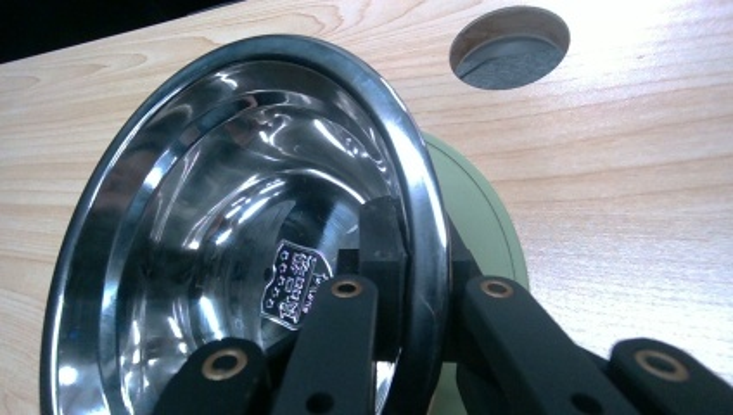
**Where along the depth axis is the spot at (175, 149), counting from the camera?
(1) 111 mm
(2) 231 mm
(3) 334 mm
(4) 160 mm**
4

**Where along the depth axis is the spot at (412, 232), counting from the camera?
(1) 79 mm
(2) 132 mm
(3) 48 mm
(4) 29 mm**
1

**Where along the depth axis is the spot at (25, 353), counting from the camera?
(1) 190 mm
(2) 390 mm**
1

